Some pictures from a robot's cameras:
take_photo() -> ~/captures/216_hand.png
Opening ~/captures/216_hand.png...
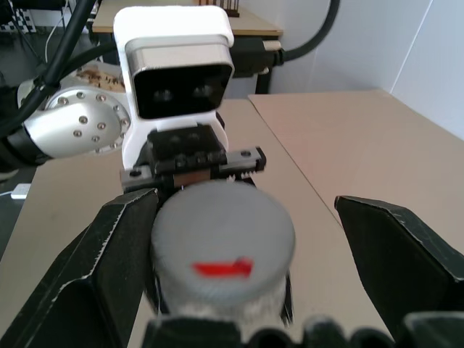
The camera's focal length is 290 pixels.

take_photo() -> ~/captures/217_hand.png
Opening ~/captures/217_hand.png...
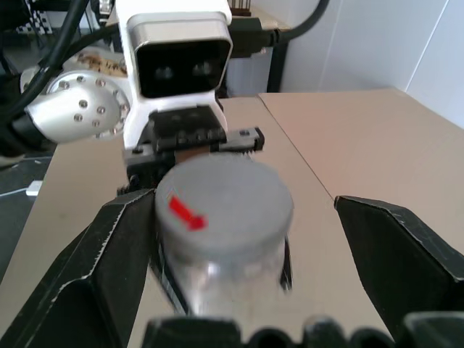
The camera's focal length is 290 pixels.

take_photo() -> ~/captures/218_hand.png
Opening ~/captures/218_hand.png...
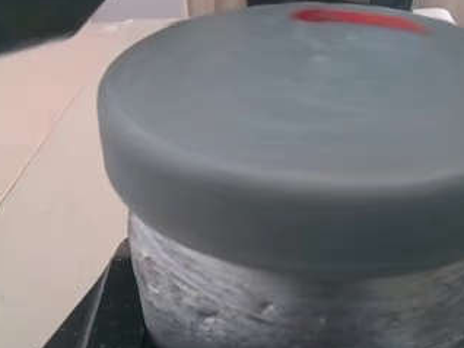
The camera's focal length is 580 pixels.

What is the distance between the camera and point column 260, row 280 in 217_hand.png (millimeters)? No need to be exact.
93 millimetres
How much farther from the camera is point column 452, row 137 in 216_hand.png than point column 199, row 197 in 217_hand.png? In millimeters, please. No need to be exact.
528 millimetres
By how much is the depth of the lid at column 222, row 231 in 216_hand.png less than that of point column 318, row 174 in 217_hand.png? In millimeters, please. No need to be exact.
347 millimetres
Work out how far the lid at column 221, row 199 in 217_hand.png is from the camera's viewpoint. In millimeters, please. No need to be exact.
97 millimetres
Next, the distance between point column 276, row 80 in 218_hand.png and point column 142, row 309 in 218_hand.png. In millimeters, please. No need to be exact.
31 millimetres
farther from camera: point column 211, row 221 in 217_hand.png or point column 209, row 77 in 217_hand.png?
Point column 209, row 77 in 217_hand.png
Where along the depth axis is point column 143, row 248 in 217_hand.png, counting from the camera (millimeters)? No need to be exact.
86 millimetres
